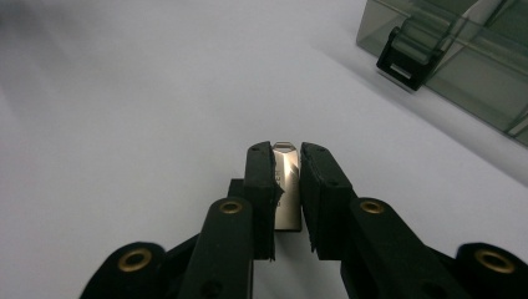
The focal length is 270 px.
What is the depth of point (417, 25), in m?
0.127
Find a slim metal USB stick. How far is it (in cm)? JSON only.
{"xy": [287, 187], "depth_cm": 9.1}
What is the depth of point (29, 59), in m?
0.167
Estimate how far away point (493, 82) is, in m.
0.122
